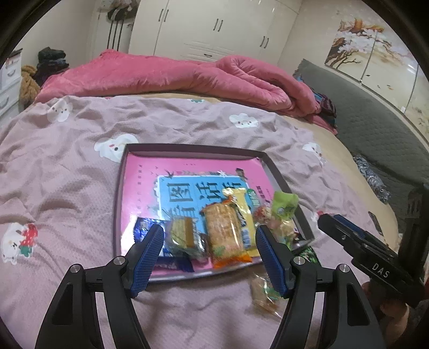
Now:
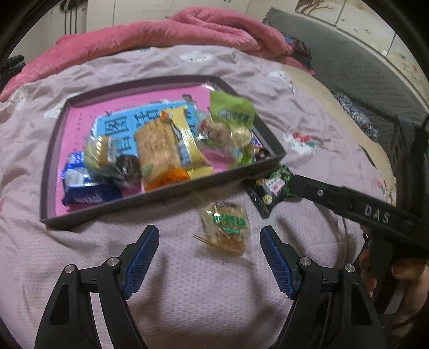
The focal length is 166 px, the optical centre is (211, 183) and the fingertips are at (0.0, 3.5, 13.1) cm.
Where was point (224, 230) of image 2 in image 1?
[270, 298]
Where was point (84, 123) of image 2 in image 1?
[145, 177]
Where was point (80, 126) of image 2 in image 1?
[141, 180]
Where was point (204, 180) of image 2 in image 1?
[260, 263]
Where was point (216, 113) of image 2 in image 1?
[275, 210]
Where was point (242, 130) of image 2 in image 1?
[289, 222]
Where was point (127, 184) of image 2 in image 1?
[201, 258]
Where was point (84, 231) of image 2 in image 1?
[162, 293]
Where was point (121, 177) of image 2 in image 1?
[198, 255]
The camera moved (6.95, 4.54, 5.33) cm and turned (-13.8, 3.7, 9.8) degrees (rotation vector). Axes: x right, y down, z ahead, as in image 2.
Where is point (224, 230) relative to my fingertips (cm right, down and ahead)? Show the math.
In image 1: (270, 298)
Lens distortion: too large to triangulate
Depth ≈ 14.0 cm
Right of the camera ≈ 1.2 cm
Down from the camera ≈ 4.1 cm
Offset = (right, down, depth) - fingertips = (1.2, 4.1, 14.0) - (0.0, 3.5, 13.1) = (1.2, 0.6, 0.9) cm
If I closed now, would that point be between the fingertips? maybe
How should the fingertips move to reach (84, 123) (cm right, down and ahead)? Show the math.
In image 1: (145, 177)
Lens distortion: too large to triangulate
Depth ≈ 19.2 cm
Right of the camera ≈ -19.9 cm
Down from the camera ≈ -9.6 cm
Offset = (right, down, depth) - fingertips = (-19.9, -9.6, 19.2) - (0.0, 3.5, 13.1) = (-19.9, -13.1, 6.1) cm
If I closed now, would that point be between the fingertips? no
